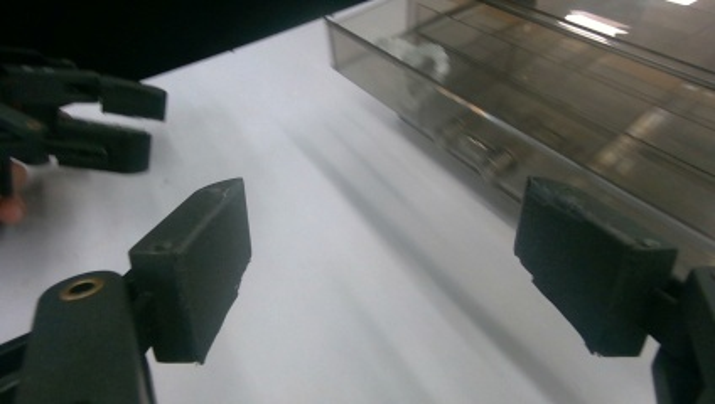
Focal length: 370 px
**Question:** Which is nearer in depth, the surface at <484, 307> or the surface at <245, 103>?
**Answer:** The surface at <484, 307>.

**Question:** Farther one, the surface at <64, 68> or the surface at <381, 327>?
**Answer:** The surface at <64, 68>.

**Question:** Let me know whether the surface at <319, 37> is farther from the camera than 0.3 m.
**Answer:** Yes.

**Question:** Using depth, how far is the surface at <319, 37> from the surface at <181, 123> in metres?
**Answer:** 0.182 m.

